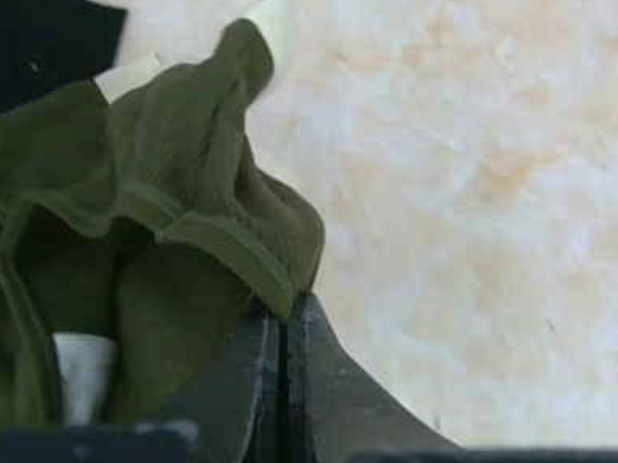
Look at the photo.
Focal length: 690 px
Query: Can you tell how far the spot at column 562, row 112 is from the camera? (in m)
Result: 0.439 m
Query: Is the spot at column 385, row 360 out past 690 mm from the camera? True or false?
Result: False
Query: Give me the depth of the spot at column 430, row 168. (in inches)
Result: 16.0 in
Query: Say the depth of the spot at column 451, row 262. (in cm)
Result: 39.6 cm
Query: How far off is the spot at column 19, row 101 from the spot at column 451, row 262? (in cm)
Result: 24.8 cm
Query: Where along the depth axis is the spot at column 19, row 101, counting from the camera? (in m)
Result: 0.344 m
